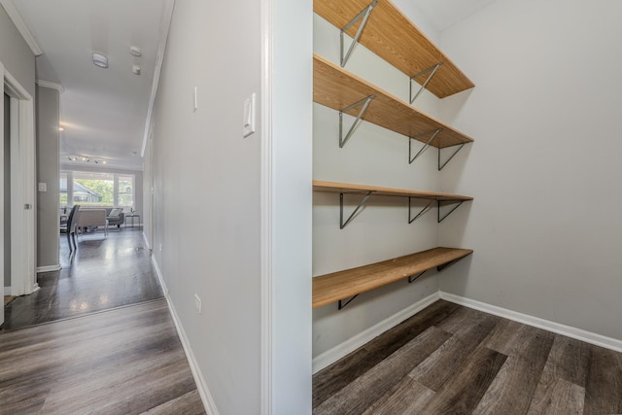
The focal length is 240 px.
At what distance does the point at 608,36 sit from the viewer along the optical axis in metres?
1.54

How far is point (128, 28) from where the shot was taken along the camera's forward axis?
89.0 inches

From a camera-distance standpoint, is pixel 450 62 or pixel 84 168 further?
pixel 84 168

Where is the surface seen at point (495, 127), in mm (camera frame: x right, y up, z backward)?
(1536, 664, -1987)

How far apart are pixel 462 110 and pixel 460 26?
75 centimetres

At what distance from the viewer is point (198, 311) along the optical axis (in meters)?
1.31

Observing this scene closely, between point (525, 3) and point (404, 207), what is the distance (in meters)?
1.81

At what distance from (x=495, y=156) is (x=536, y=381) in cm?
157

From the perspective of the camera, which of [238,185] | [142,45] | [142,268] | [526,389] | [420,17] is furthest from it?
[142,268]

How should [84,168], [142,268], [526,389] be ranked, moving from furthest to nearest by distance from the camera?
1. [84,168]
2. [142,268]
3. [526,389]

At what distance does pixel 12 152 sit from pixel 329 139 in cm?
327

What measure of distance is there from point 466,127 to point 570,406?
1949 mm

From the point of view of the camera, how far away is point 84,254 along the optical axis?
431cm

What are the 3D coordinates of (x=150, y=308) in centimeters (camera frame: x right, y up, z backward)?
(-145, -91, -214)

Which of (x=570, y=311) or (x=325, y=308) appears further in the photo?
(x=570, y=311)

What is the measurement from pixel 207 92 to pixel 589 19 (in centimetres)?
252

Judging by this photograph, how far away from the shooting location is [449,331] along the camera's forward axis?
1.71 meters

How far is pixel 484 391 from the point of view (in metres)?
1.19

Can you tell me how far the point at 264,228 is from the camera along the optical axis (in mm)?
653

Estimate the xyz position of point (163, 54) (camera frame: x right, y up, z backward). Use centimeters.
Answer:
(-156, 161, -252)

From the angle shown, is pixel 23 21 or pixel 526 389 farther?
pixel 23 21

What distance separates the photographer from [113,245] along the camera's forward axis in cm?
525

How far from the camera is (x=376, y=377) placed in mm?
1272
